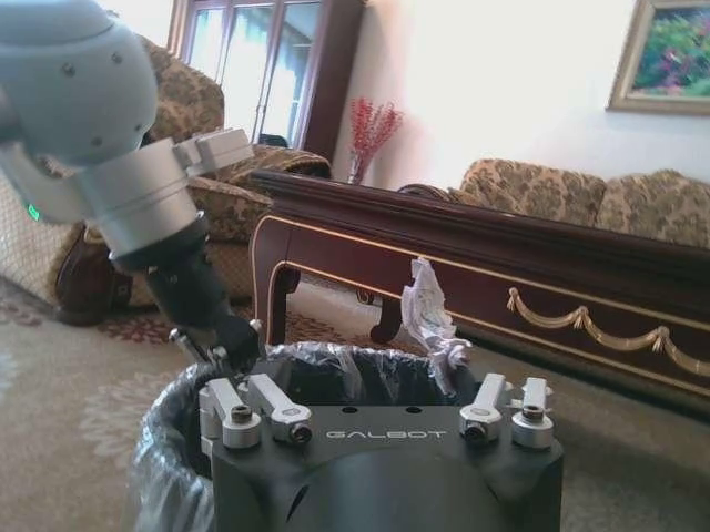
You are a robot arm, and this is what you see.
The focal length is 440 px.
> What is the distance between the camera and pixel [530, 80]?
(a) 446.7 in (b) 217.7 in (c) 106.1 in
c
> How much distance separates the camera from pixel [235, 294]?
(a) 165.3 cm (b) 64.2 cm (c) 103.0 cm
a
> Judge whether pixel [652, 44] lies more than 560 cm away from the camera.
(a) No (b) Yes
a
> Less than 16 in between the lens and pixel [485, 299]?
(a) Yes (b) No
b
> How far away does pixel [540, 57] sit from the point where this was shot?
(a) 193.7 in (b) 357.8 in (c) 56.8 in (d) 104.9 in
d
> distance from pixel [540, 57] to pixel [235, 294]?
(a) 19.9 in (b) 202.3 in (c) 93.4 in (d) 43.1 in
c
